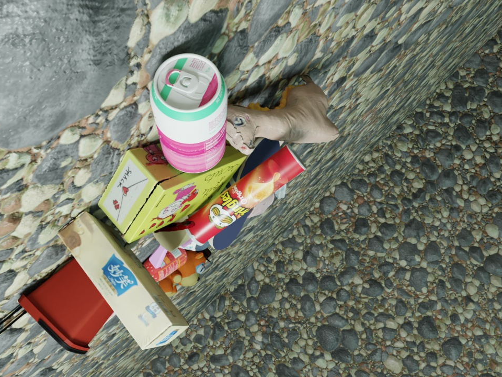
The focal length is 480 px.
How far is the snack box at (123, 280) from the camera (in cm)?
72.0
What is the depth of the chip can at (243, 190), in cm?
77.8
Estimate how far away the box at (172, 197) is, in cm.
74.2
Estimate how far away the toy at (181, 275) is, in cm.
131.6
